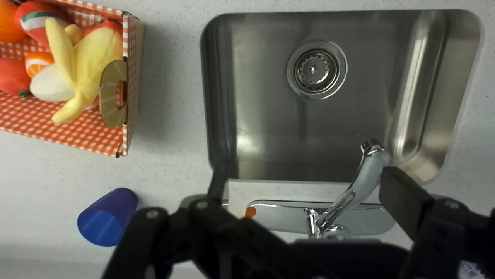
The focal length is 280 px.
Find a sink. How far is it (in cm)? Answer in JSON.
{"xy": [267, 128], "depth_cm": 61.8}
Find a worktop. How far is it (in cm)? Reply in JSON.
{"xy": [174, 162], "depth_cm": 49.2}
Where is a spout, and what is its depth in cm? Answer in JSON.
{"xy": [365, 172], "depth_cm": 30.8}
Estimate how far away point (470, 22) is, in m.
0.398
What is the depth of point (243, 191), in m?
0.504
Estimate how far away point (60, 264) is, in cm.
62.5
